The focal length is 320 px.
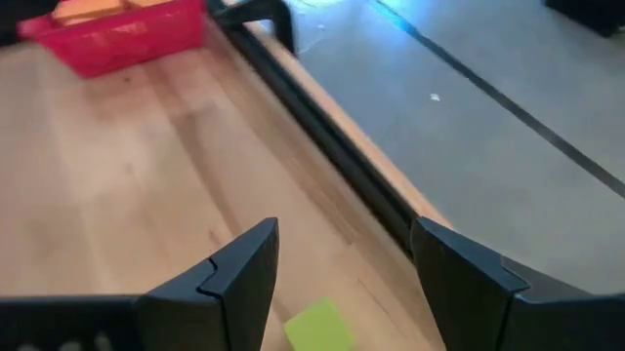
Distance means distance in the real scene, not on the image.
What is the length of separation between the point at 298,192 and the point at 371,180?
5.8 centimetres

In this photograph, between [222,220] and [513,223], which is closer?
[222,220]

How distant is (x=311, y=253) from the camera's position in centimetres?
22.5

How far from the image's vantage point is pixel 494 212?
4.095ft

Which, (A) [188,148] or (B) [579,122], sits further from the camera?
(B) [579,122]

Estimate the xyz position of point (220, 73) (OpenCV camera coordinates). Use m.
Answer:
(-0.101, -0.106, 0.322)

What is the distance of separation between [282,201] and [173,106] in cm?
14.7

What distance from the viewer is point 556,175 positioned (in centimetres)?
136.1

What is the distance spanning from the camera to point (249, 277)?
0.244 ft

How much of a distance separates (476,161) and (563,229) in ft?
1.36

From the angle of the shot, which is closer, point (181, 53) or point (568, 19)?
point (181, 53)

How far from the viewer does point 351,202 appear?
248mm

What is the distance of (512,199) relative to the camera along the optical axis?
1.29 meters

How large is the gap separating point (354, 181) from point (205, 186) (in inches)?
4.67

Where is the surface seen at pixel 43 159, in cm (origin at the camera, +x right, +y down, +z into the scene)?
(-22.8, -1.5, 25.8)

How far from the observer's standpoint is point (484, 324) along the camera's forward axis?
2.60 inches

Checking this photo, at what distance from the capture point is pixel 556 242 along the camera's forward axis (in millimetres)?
1189
